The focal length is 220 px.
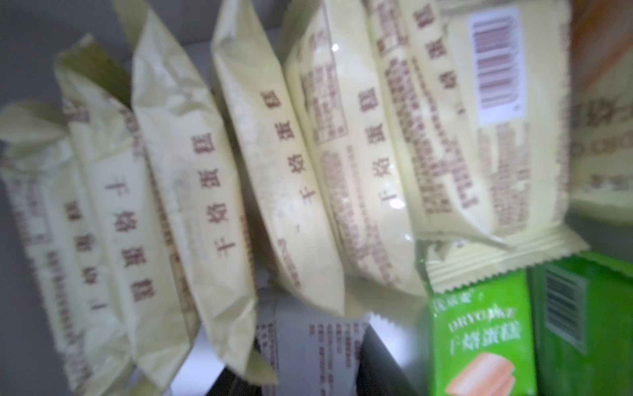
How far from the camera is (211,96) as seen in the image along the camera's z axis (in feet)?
0.18

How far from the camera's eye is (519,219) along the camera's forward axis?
0.07 metres

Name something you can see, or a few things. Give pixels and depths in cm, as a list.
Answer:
- grey-white packet [308,343]: 6.8 cm

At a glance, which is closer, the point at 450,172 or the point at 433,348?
the point at 450,172

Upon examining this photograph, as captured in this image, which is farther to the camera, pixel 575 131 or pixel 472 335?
pixel 472 335

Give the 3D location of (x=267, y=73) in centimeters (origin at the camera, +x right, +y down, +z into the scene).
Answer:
(-1.1, -3.0, 5.5)

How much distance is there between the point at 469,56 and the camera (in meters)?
0.06

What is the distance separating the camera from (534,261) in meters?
0.08

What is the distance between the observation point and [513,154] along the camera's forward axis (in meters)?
0.06

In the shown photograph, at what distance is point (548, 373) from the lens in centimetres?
9.1

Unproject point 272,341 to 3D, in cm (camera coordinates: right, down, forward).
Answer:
(-1.2, 4.0, 6.8)

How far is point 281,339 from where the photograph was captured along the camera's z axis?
68 millimetres

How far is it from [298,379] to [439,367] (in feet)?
0.21

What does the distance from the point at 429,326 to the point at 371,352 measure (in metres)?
0.04

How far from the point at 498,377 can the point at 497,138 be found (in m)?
0.09

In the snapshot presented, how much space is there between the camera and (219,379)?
0.210 ft

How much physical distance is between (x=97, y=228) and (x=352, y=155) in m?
0.07
